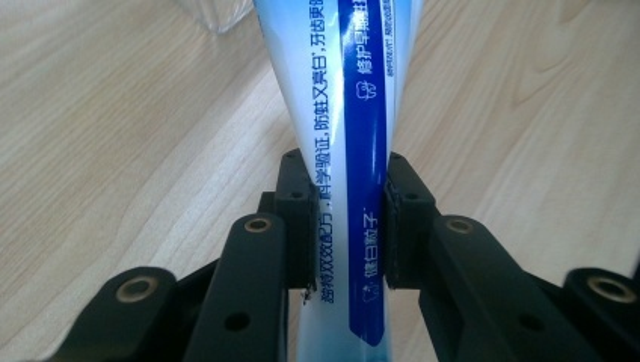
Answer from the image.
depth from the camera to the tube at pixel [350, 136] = 86 mm
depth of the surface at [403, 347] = 152 mm
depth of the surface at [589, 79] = 196 mm
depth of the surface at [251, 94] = 166 mm
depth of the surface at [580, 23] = 204 mm
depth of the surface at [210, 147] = 158 mm
